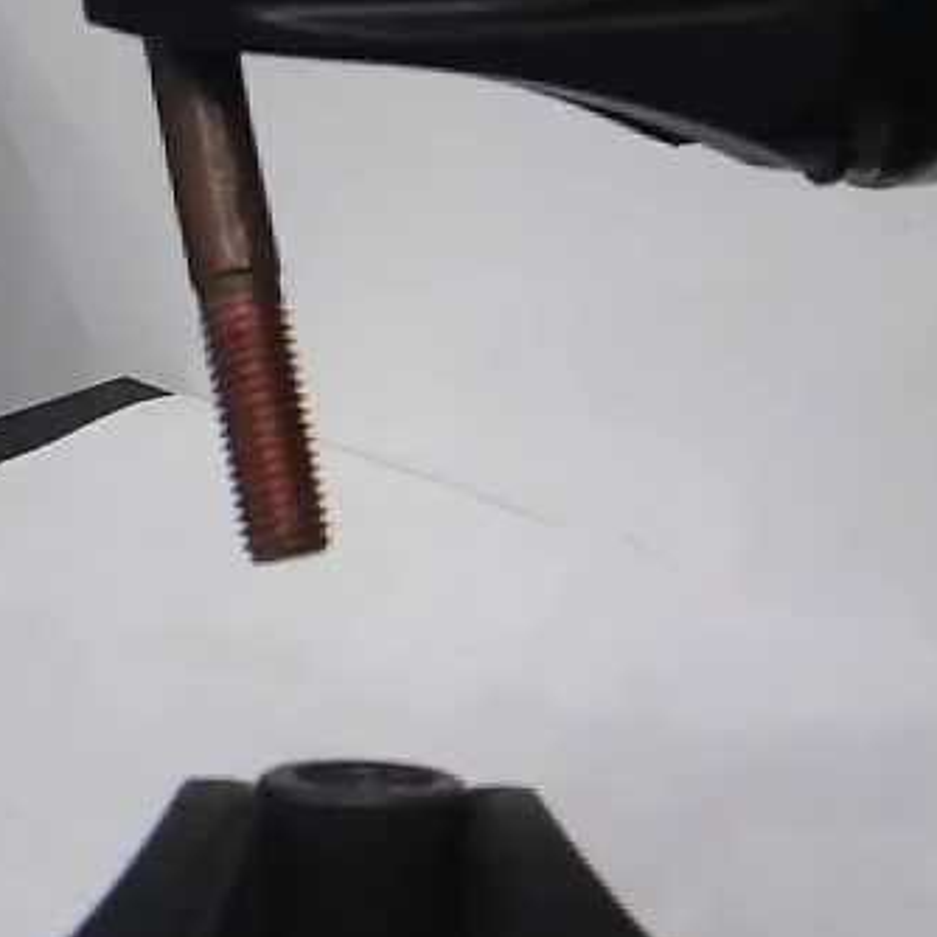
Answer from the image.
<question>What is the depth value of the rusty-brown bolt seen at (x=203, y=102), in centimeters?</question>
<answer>13.0 centimeters.</answer>
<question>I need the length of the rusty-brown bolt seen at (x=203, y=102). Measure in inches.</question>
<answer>1.9 inches.</answer>
